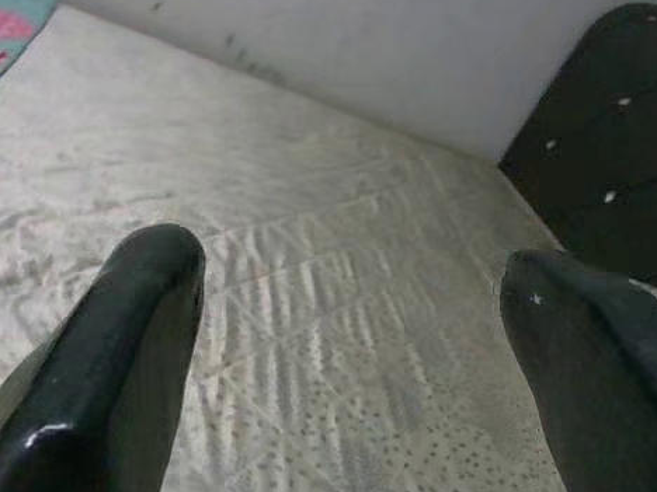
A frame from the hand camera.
- the surface at (24,330) depth from viewpoint: 54.2 cm.
- distance from the surface at (242,417) to the surface at (388,223): 57.2 cm.
- more remote of the surface at (242,417) and the surface at (282,196): The surface at (282,196).
- the surface at (24,330)–the surface at (23,149) distance: 33.5 cm.
- depth reading for the surface at (23,149): 76.8 cm.
- estimated depth of the surface at (388,223): 106.3 cm.
- the surface at (470,222) range from camera: 124.7 cm.
